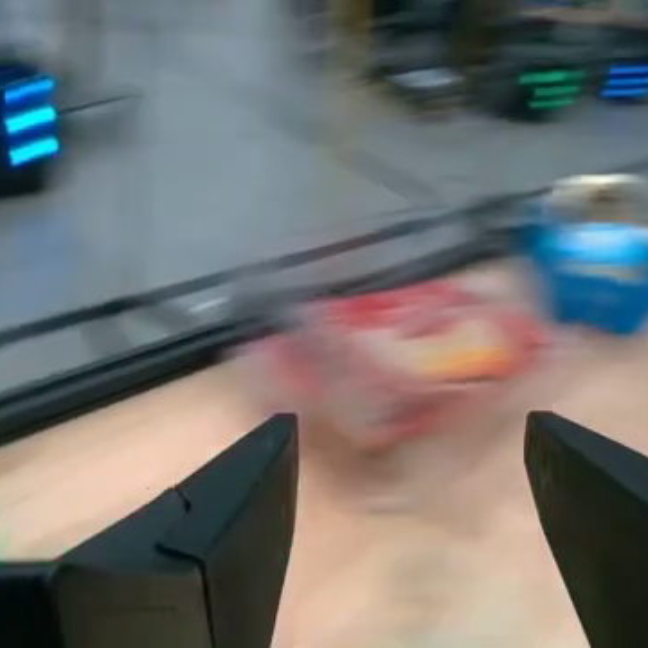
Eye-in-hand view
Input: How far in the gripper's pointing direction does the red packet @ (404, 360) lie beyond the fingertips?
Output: 23.8 centimetres ahead.
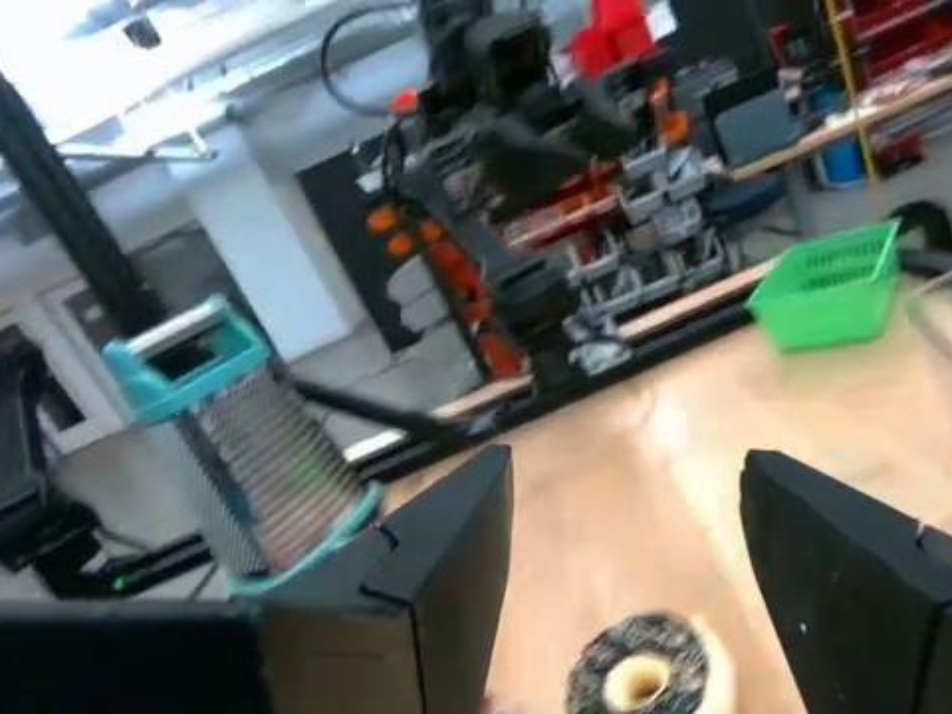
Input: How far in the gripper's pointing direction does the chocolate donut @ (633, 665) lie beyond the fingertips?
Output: 13.8 centimetres ahead.
